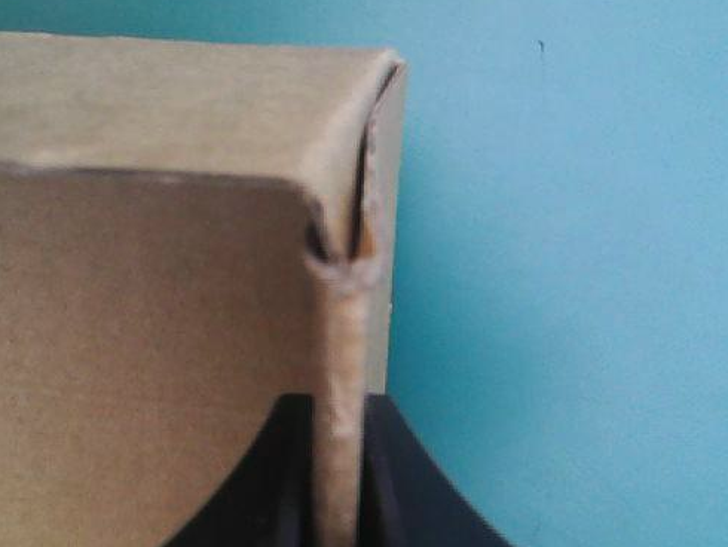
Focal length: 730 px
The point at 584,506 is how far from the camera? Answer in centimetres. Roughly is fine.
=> 23 cm from the camera.
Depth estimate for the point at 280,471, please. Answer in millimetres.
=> Roughly 92 mm from the viewpoint.
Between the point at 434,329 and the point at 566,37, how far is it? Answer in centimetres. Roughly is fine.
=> Close to 10 cm.
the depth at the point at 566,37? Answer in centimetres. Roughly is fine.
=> Maybe 22 cm.
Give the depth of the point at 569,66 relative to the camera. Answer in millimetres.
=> 224 mm, roughly.
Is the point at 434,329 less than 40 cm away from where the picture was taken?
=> Yes
